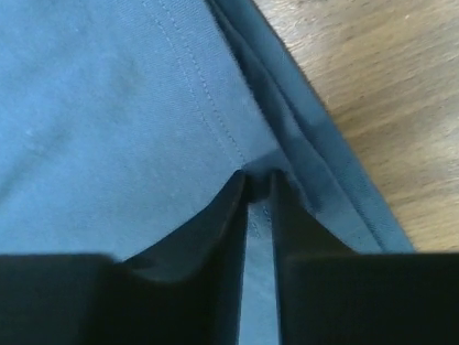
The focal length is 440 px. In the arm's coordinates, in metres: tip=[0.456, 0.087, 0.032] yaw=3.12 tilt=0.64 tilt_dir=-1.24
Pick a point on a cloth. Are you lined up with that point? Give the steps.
Cloth: at (85, 78)
Spot straight below the gripper: (265, 172)
Gap right in the image: about -0.072 m
Gap up in the image: about 0.031 m
Image right, in the arm's axes = (cos(yaw), sin(yaw)) = (cos(3.12), sin(3.12)) = (-1.000, 0.022)
Image up, in the arm's axes = (-sin(yaw), cos(yaw)) = (-0.022, -1.000)
Move = gap right * image right + gap up * image up = -0.072 * (-1.000, 0.022) + 0.031 * (-0.022, -1.000) = (0.071, -0.033) m
New position = tip + move = (0.456, 0.087) + (0.071, -0.033) = (0.527, 0.054) m
Length of the move = sqrt(0.071^2 + (-0.033)^2) = 0.078 m
Lined up (within 0.02 m)? 0.078 >= 0.02, so no
